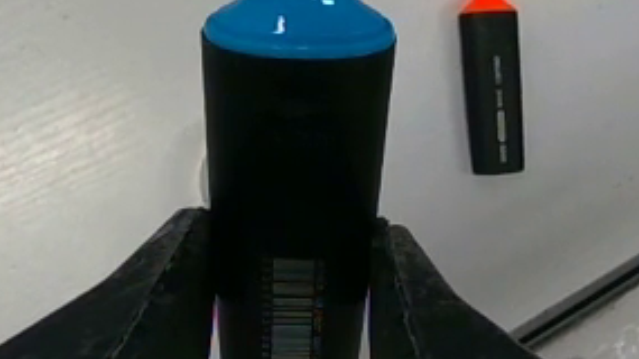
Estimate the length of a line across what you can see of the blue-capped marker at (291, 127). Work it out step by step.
Real size ≈ 2.6 cm
Edges: (207, 127), (384, 127)
Size in pixels = 384 - 207 = 177 px
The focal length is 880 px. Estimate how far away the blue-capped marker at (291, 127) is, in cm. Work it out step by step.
Depth = focal length · real size / size in pixels = 880 · 2.6 / 177 = 12.9 cm
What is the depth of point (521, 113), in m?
0.397
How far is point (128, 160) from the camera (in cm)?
37.3
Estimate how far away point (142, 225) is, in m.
0.372
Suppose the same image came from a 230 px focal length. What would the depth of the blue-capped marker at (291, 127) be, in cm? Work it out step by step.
Depth = focal length · real size / size in pixels = 230 · 2.6 / 177 = 3.4 cm
